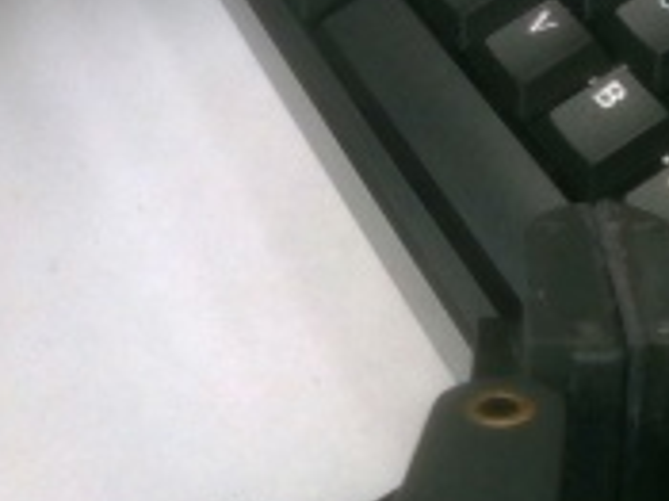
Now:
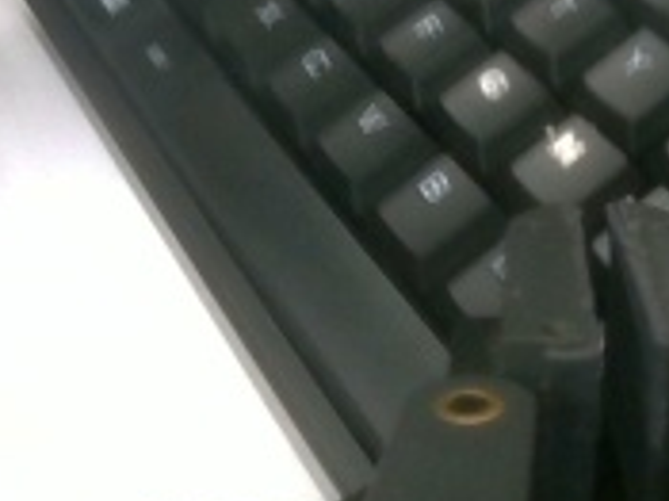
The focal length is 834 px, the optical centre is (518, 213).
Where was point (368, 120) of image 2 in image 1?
[539, 26]
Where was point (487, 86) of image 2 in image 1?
[666, 0]
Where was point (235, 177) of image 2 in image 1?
[394, 71]
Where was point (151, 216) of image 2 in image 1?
[290, 107]
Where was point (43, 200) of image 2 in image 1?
[179, 83]
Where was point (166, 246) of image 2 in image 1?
[305, 139]
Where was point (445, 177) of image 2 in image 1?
[621, 88]
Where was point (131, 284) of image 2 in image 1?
[269, 174]
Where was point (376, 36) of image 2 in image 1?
out of view
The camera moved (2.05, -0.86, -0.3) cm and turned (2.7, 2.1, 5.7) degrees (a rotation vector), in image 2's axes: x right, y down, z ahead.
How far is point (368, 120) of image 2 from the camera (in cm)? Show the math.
Match in image 1: (539, 26)
Lens distortion: small
Without the rotation = (539, 26) rotated by (-2.7, -2.1, -5.7) degrees = (492, 67)
Parallax in x = 492 - 368 = 124 px
Pixels from centre = 492 - 518 = -26 px
Depth = (focal length × move right - pixels from centre × move ahead) / parallax = (834 × 2.05 - (-26) × (-0.3)) / 124 = (1709.7 - 7.8) / 124 = 1701.9 / 124 = 13.7 cm
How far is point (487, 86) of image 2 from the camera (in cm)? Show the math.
Match in image 1: (666, 0)
Lens distortion: small
Without the rotation = (666, 0) rotated by (-2.7, -2.1, -5.7) degrees = (614, 31)
Parallax in x = 614 - 487 = 127 px
Pixels from centre = 614 - 518 = 96 px
Depth = (focal length × move right - pixels from centre × move ahead) / parallax = (834 × 2.05 - 96 × (-0.3)) / 127 = (1709.7 - (-28.8)) / 127 = 1738.5 / 127 = 13.7 cm
